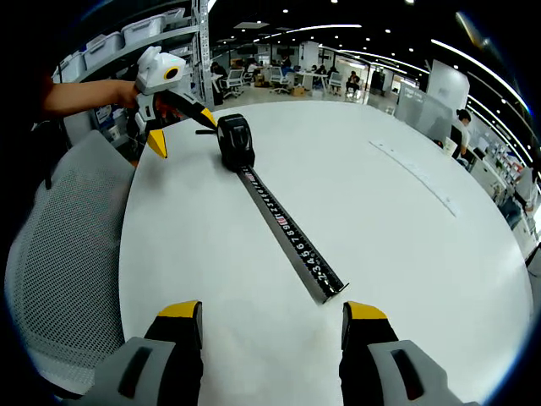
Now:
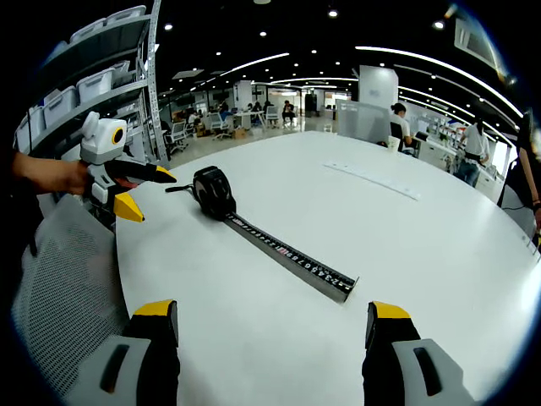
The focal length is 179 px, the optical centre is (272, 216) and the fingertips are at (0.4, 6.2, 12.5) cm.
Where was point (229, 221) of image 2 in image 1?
[242, 173]
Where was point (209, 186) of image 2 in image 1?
[228, 133]
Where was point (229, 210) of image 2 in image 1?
[246, 162]
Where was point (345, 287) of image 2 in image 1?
[330, 288]
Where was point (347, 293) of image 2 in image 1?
[329, 297]
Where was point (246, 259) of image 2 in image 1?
[245, 219]
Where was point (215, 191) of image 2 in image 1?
[233, 140]
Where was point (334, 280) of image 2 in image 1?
[321, 274]
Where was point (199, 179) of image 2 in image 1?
[221, 125]
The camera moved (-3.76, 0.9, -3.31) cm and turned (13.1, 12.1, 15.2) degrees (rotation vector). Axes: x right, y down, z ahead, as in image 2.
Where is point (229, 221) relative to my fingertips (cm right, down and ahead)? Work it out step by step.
Same point in image 1: (242, 173)
Lens distortion: small
Without the rotation = (242, 173) rotated by (-13.1, -12.1, -15.2) degrees = (197, 228)
Disparity in x = 197 - 229 = -32 px
Pixels from centre = 197 - 272 = -75 px
Depth = (focal length * move right - pixels from centre * move ahead) / disparity = (179 * (-3.76) - (-75) * (-3.31)) / (-32) = (-673.04 - 248.25) / (-32) = -921.29 / (-32) = 28.8 cm
Right of the camera ~ -7.1 cm
Down from the camera ~ 0.8 cm
Offset = (right, down, depth) - fingertips = (-7.1, 0.8, 28.8) - (0.4, 6.2, 12.5) = (-7.5, -5.4, 16.3) cm
Between the fingers? no
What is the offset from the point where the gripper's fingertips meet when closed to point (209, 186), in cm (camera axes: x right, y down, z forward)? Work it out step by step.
Same point in image 1: (228, 133)
Lens distortion: small
Without the rotation = (228, 133) rotated by (-13.1, -12.1, -15.2) degrees = (174, 193)
Disparity in x = 174 - 209 = -35 px
Pixels from centre = 174 - 272 = -98 px
Depth = (focal length * move right - pixels from centre * move ahead) / disparity = (179 * (-3.76) - (-98) * (-3.31)) / (-35) = (-673.04 - 324.38) / (-35) = -997.42 / (-35) = 28.5 cm
Right of the camera ~ -10.7 cm
Down from the camera ~ -5.0 cm
Offset = (right, down, depth) - fingertips = (-10.7, -5.0, 28.5) - (0.4, 6.2, 12.5) = (-11.1, -11.2, 16.0) cm
Between the fingers? no
